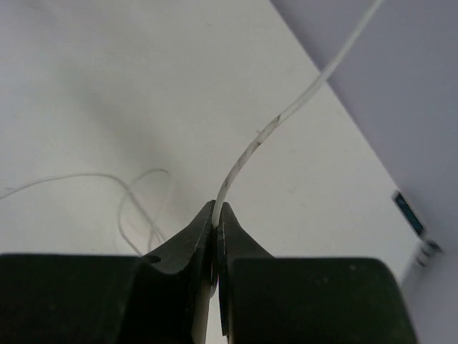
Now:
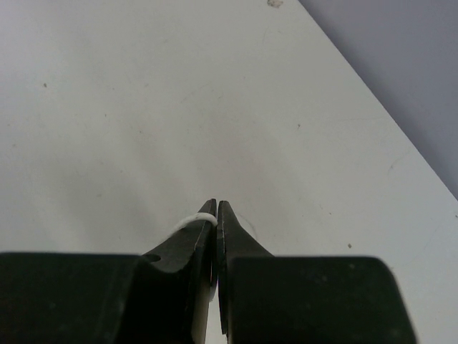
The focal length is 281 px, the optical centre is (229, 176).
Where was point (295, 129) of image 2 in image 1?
[187, 18]
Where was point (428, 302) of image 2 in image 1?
[307, 167]
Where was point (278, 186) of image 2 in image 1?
[174, 70]
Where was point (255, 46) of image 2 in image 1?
out of view
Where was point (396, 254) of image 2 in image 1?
[282, 131]
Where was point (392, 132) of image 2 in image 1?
[274, 32]
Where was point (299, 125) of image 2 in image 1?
[191, 16]
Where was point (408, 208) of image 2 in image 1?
[289, 95]
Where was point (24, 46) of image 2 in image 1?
out of view
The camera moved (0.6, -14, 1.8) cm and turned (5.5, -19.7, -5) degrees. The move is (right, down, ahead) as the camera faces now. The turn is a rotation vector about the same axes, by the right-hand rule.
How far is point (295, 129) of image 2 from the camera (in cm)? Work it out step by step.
Same point in image 1: (187, 18)
Lens distortion: small
Corrected for the turn = (187, 18) rotated by (-5.5, 19.7, 5) degrees = (297, 51)
Parallax in y = 51 - 129 = -78 px
Pixels from centre = 51 - 176 = -125 px
Depth = (focal length * move down - pixels from centre * move ahead) / parallax = (281 * (-14) - (-125) * 1.8) / (-78) = (-3934 - (-225)) / (-78) = -3709 / (-78) = 47.6 cm
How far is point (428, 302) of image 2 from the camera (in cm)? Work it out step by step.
Same point in image 1: (307, 167)
Lens distortion: small
Corrected for the turn = (307, 167) rotated by (-5.5, 19.7, 5) degrees = (427, 208)
Parallax in y = 208 - 302 = -94 px
Pixels from centre = 208 - 176 = 32 px
Depth = (focal length * move down - pixels from centre * move ahead) / parallax = (281 * (-14) - 32 * 1.8) / (-94) = (-3934 - 57.6) / (-94) = -3991.6 / (-94) = 42.5 cm
